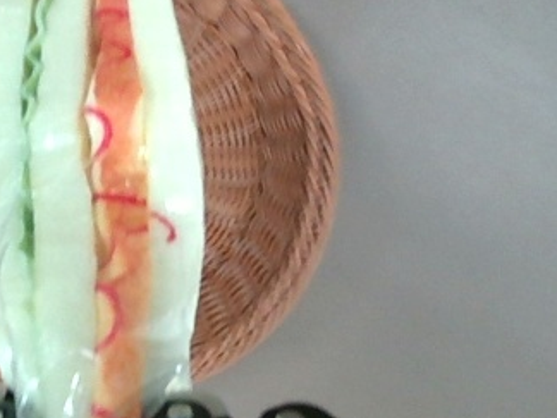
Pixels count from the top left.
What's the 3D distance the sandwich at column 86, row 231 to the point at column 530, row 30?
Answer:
13.2 inches
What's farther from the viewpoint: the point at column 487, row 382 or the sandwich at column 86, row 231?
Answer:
The point at column 487, row 382
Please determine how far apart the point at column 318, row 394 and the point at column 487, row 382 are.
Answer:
4.3 inches
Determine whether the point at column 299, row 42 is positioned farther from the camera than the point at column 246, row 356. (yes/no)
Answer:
No
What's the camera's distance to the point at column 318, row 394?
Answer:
18.8 inches
